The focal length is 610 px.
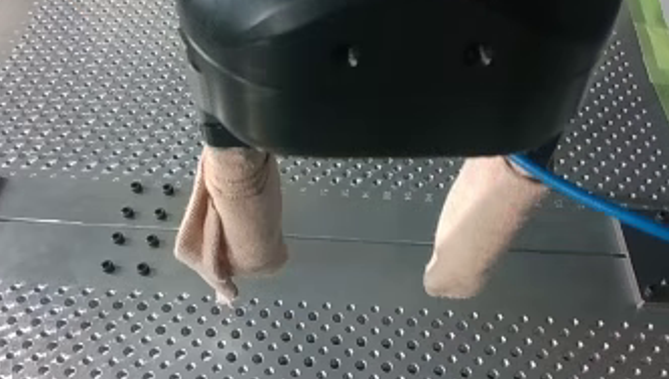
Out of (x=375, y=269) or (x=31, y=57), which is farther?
(x=31, y=57)

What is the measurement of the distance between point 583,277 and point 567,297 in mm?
27

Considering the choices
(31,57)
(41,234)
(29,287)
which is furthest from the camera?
(31,57)

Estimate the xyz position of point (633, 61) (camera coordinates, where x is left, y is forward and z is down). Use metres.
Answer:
(-0.344, 0.718, -0.147)

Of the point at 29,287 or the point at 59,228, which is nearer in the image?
the point at 29,287

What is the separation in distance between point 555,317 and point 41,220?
17.91 inches

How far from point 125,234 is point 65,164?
116 millimetres

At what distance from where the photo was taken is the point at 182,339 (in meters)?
0.478

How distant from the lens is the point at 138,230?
0.547 meters

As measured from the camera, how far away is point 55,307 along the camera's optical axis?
0.496 meters

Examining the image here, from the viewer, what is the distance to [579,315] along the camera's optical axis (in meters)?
0.498

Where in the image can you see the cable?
[621, 212]

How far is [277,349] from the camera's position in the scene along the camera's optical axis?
0.474 metres

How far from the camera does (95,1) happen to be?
78.4 cm

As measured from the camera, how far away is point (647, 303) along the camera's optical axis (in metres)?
0.504

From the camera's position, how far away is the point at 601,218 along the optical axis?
56.5 cm

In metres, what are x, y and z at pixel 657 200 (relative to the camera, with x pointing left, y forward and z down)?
(-0.304, 0.581, 0.011)

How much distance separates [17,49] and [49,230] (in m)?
0.286
